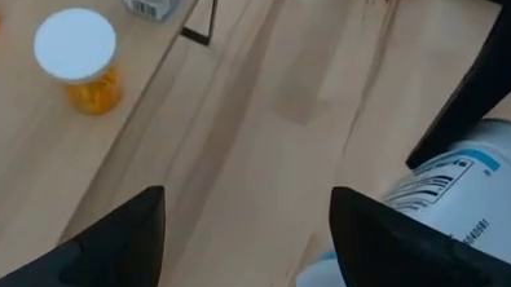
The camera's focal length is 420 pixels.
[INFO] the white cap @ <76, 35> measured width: 4.4cm
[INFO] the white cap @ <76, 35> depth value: 23.4cm
